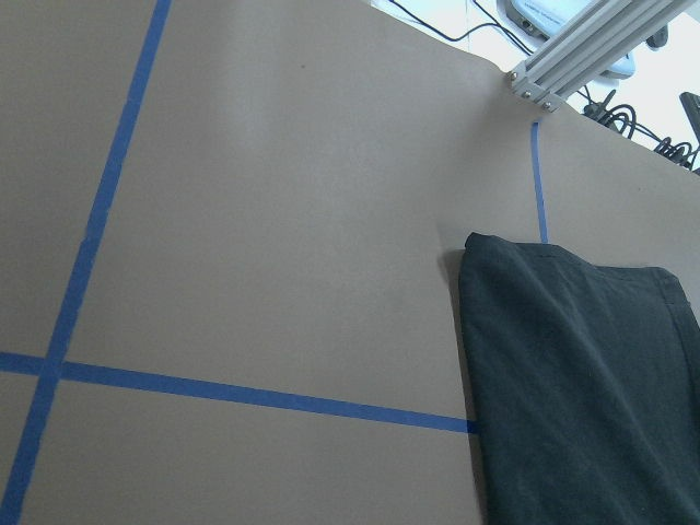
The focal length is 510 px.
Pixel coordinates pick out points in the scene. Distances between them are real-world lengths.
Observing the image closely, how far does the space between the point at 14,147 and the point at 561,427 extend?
0.451 metres

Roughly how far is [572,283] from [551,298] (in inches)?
2.34

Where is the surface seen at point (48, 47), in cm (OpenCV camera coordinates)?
(-20.4, -14.8, 34.3)

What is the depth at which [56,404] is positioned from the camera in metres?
0.274

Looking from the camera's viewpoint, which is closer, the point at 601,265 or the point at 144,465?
the point at 144,465

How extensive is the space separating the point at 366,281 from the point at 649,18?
1.232 ft

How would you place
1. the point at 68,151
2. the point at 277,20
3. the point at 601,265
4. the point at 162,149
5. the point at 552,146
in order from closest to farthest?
1. the point at 68,151
2. the point at 162,149
3. the point at 277,20
4. the point at 601,265
5. the point at 552,146

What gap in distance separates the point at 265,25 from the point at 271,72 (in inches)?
1.95

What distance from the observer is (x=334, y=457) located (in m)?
0.335

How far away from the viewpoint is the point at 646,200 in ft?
2.114

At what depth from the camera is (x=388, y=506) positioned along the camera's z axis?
34.1cm

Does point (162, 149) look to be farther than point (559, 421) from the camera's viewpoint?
No

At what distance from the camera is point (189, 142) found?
36.7 cm

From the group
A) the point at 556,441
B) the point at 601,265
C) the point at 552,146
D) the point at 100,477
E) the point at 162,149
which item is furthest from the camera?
the point at 552,146

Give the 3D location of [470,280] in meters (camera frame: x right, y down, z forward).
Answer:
(0.104, 0.013, 0.440)

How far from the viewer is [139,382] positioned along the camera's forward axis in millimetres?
297

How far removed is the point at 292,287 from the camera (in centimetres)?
36.5

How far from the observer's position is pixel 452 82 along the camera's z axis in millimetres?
538

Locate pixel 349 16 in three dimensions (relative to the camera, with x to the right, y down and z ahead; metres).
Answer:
(-0.001, -0.244, 0.498)

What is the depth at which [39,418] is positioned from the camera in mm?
268

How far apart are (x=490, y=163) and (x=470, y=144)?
28 mm

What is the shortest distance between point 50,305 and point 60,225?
50 millimetres

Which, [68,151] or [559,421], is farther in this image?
[559,421]
